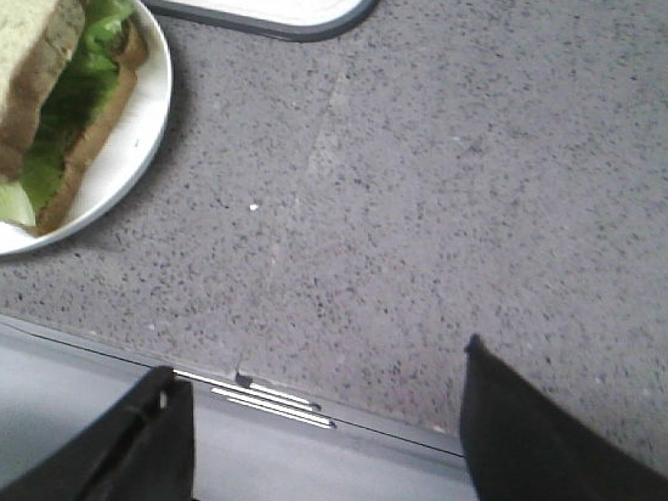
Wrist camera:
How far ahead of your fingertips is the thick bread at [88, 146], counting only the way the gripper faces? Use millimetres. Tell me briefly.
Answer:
218 millimeters forward.
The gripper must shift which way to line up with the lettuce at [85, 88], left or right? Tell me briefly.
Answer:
Pretty sure it's left.
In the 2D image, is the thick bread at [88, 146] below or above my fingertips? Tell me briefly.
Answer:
The thick bread at [88, 146] appears above the fingertips in the 2D image.
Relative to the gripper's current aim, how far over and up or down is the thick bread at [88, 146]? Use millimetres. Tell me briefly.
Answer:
Slide 124 millimeters left and 6 millimeters up.
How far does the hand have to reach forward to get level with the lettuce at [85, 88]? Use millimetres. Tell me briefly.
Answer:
Around 226 millimeters forward.
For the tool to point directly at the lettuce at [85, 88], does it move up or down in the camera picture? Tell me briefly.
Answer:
That's a move up.
